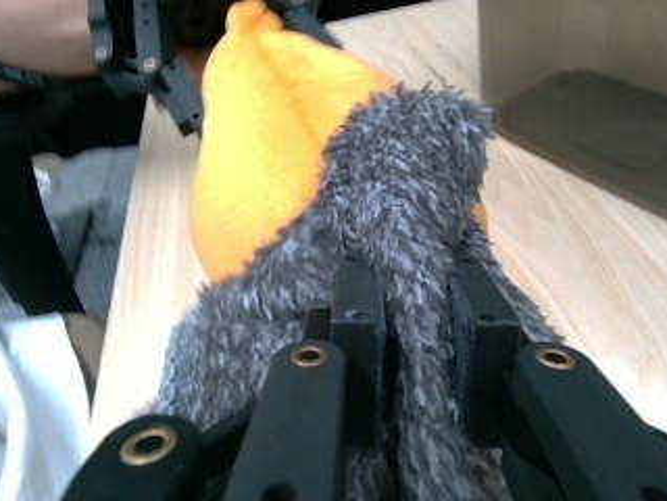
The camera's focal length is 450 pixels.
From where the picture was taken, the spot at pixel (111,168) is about 166 cm away.
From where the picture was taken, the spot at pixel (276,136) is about 14 cm away.
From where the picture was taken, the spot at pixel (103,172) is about 165 cm away.
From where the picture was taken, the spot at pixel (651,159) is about 27 cm away.
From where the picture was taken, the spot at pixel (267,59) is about 15 cm away.
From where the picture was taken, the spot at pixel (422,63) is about 41 cm away.
